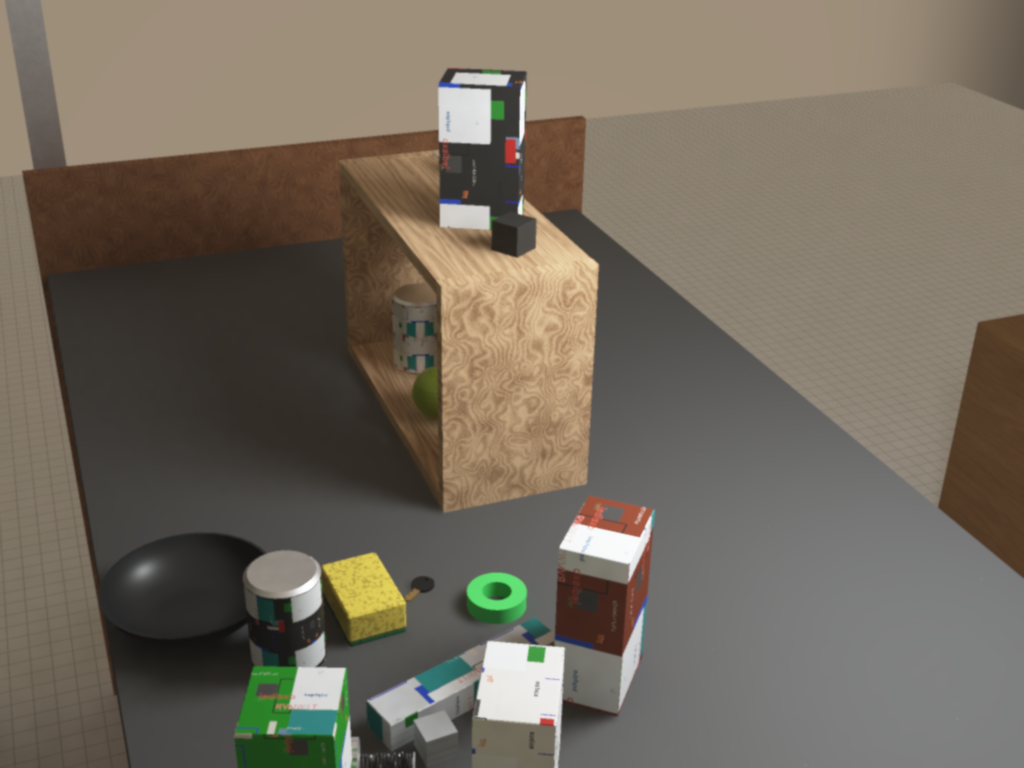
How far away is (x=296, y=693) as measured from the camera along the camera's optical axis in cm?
93.4

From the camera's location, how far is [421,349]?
5.695 feet

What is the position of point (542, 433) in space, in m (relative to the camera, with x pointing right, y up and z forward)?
(0.036, -0.059, 1.490)

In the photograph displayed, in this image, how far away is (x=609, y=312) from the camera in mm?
1989

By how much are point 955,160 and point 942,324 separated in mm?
1789

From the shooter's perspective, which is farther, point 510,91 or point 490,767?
point 510,91

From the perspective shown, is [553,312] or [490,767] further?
[553,312]

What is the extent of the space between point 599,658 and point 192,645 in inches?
15.82

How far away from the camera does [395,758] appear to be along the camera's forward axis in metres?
1.100

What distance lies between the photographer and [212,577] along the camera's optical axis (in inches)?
53.55

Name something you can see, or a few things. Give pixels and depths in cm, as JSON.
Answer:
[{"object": "bowl", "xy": [180, 589], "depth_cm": 134.7}]

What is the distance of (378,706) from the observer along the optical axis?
3.792 ft

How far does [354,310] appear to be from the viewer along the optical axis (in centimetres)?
180.7

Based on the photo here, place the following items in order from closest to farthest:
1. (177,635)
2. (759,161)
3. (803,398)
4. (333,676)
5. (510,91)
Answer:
(333,676), (177,635), (510,91), (803,398), (759,161)

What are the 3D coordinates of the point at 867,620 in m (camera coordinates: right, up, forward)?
(0.376, -0.250, 1.328)

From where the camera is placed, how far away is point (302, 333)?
6.246 ft

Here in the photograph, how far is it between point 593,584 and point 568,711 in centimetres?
15.0

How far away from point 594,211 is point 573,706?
12.735 feet
